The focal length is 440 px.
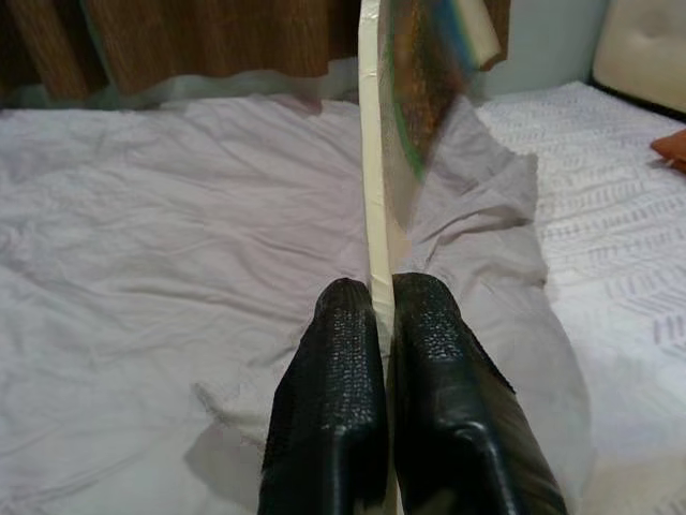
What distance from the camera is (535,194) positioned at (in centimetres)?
66.1

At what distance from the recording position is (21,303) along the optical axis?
516 mm

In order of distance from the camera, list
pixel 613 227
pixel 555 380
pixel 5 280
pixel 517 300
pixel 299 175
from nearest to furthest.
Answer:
1. pixel 555 380
2. pixel 517 300
3. pixel 5 280
4. pixel 613 227
5. pixel 299 175

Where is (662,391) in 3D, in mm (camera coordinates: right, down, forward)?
(327, 137, 447)

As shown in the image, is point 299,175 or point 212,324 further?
point 299,175

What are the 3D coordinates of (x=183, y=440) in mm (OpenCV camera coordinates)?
(-145, 162, 384)

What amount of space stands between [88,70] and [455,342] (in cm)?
114.4

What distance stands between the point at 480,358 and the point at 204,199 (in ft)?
2.361

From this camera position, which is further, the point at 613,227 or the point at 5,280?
the point at 613,227

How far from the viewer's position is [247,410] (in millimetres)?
335

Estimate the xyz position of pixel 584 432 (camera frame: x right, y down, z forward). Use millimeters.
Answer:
(194, 143, 352)

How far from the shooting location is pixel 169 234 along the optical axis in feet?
2.114

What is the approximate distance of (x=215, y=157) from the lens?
84.6cm

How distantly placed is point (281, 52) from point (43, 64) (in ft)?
1.604

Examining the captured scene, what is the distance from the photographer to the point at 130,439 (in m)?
0.383

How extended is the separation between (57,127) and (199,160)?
1.215 ft

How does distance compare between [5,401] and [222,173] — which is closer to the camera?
[5,401]

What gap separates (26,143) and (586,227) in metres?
1.082

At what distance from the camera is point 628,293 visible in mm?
553

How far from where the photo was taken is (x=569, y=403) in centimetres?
36.7

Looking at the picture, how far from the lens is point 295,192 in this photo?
747 millimetres

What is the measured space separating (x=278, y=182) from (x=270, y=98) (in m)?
0.399

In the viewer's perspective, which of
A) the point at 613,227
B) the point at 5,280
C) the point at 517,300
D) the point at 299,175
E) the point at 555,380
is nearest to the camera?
the point at 555,380
